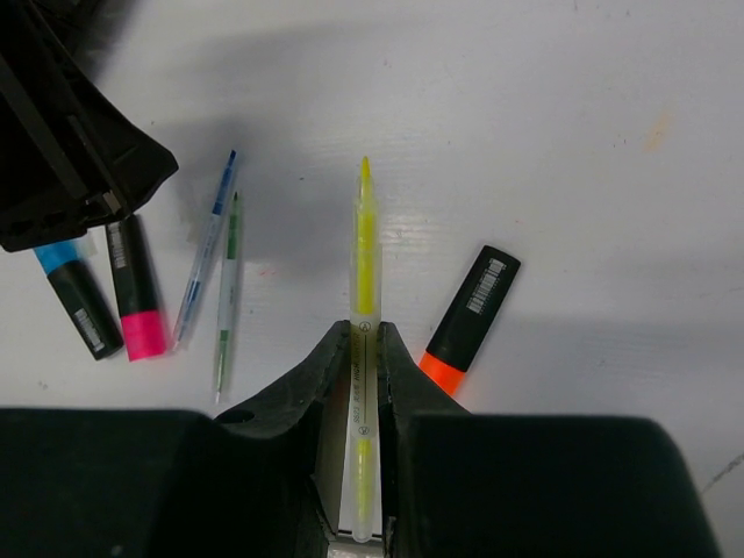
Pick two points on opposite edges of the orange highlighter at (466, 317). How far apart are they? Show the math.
Physical size ~ 2.7 cm
Opposite edges: (447, 308), (489, 329)
Size in pixels = sqrt((489 - 447)**2 + (329 - 308)**2) = 47 px
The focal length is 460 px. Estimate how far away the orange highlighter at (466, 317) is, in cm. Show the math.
Depth = focal length * physical size / size in pixels = 460 * 2.7 / 47 = 26.4 cm
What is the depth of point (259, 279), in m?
0.309
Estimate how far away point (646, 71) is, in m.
0.252
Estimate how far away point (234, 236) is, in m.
0.312
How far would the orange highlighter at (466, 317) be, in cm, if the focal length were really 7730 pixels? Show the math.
Depth = focal length * physical size / size in pixels = 7730 * 2.7 / 47 = 444.1 cm
